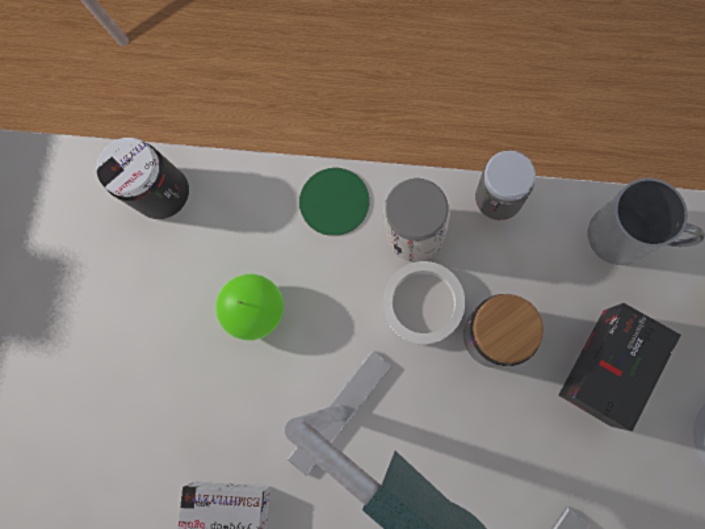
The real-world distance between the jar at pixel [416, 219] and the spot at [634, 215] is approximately 30 cm.
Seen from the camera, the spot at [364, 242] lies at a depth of 76 cm.
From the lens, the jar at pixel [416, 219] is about 64 cm away.
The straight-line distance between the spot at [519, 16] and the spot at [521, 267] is 101 cm.
